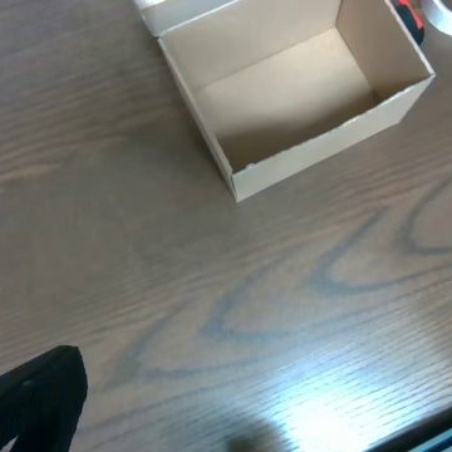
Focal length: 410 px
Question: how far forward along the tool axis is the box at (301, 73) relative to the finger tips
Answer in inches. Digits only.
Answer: 15.6

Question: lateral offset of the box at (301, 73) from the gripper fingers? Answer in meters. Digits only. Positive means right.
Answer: 0.034

